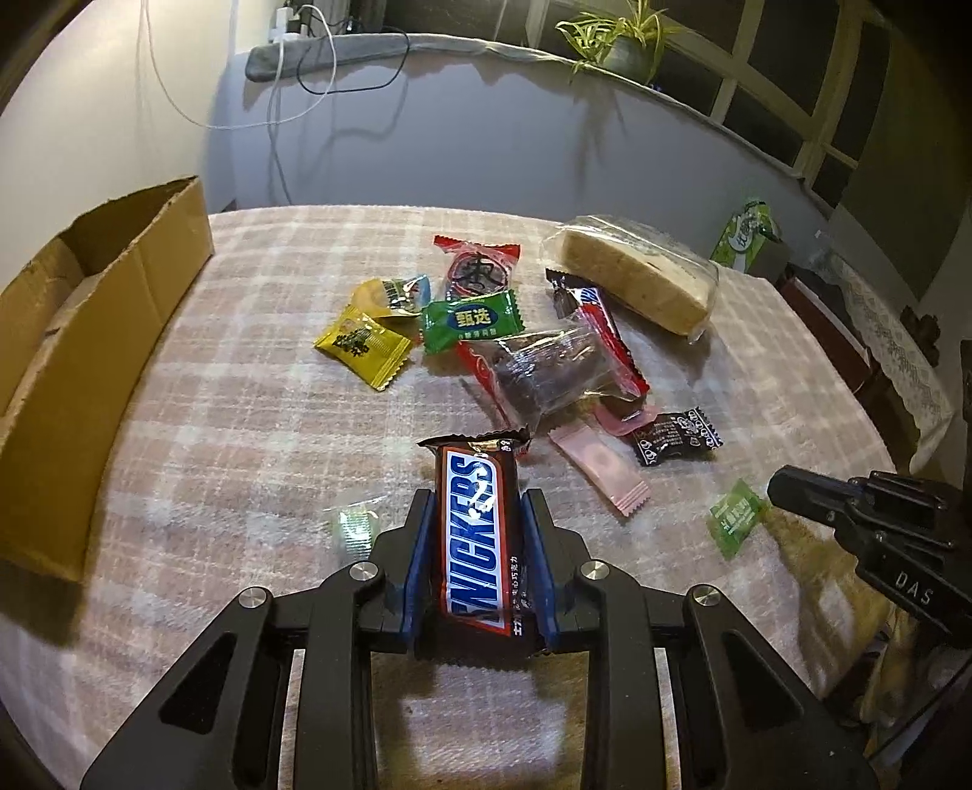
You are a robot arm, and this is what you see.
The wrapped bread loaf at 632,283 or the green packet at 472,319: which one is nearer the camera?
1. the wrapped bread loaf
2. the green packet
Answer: 2
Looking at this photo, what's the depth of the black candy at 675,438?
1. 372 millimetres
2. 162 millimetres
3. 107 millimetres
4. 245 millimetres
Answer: 2
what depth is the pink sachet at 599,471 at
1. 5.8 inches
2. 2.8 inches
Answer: 1
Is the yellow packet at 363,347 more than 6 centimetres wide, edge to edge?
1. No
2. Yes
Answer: 1
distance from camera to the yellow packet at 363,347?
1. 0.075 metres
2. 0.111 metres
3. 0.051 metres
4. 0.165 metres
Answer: 4
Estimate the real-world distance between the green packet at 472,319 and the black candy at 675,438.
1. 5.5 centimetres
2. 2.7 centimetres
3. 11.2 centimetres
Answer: 3
